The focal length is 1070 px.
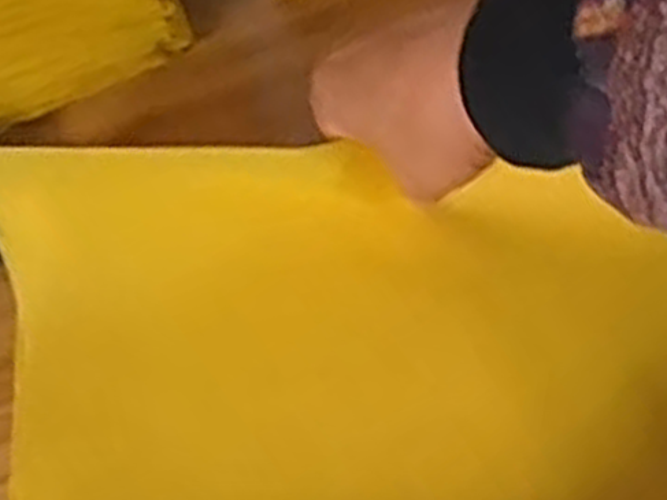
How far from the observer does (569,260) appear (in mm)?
419

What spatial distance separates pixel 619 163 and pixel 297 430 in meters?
0.191

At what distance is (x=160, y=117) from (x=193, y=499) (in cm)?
18.2

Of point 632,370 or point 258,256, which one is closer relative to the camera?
point 632,370

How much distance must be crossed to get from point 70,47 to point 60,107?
3.6 cm

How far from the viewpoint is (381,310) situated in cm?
43.9

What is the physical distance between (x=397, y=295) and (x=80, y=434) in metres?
0.135

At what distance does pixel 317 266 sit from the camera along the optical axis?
44.6cm

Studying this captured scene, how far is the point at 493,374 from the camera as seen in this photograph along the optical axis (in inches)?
16.61

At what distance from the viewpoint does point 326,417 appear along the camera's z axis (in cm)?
43.0

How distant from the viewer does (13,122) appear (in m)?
0.514

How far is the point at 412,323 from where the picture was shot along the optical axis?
43.6 cm

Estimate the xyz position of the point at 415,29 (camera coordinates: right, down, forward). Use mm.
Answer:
(28, -72, 364)

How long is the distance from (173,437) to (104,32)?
0.176 meters

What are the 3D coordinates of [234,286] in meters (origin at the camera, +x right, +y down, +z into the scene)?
(-0.037, 0.016, 0.446)

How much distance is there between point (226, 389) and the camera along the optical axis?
1.438 ft

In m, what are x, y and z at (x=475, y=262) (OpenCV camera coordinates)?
(0.058, 0.005, 0.434)

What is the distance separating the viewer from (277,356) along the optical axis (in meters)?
0.440

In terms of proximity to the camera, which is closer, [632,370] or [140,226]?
[632,370]

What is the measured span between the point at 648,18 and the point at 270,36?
0.271 m
